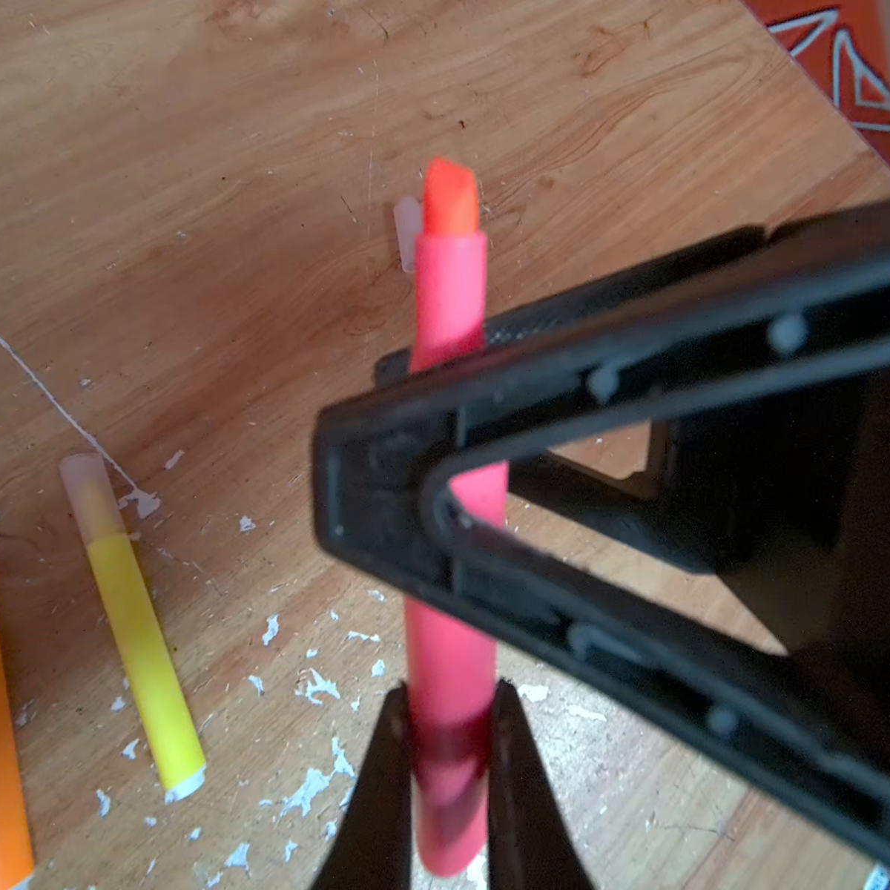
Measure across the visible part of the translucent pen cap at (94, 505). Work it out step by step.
Physical size: about 3.7 cm
Edges: (78, 455), (105, 538)
Size in the image = sqrt((105 - 78)^2 + (538 - 455)^2) = 87 px
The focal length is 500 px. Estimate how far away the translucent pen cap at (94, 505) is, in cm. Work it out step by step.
Depth = focal length * physical size / size in the image = 500 * 3.7 / 87 = 21.3 cm
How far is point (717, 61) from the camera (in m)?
0.38
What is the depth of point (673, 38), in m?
0.38
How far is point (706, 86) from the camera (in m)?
0.37
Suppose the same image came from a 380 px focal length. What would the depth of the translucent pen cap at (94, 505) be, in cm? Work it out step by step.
Depth = focal length * physical size / size in the image = 380 * 3.7 / 87 = 16.2 cm
